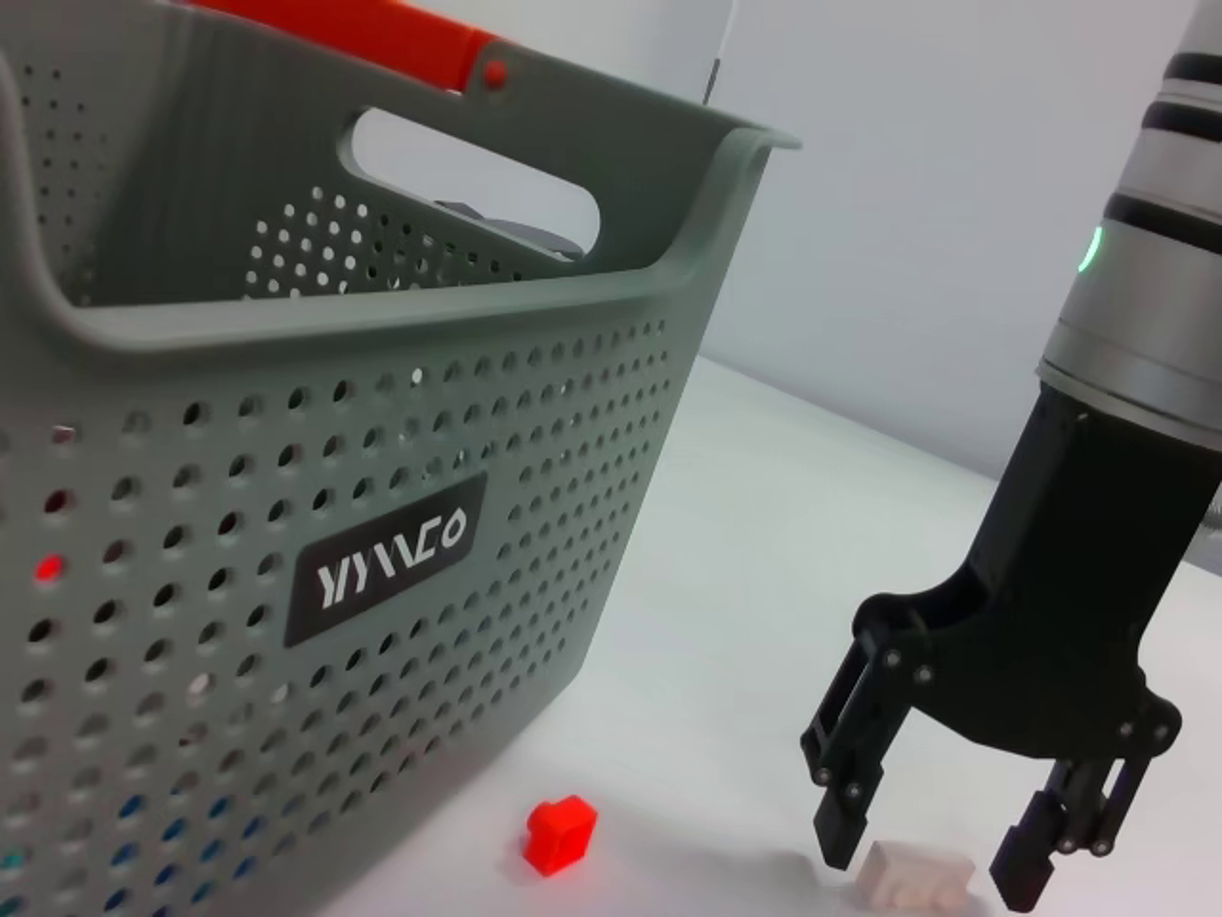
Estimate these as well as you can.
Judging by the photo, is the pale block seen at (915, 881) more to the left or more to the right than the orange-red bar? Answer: right
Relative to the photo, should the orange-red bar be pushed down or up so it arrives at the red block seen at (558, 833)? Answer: down
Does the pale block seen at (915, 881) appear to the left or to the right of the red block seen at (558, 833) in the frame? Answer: right
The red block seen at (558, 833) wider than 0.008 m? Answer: yes
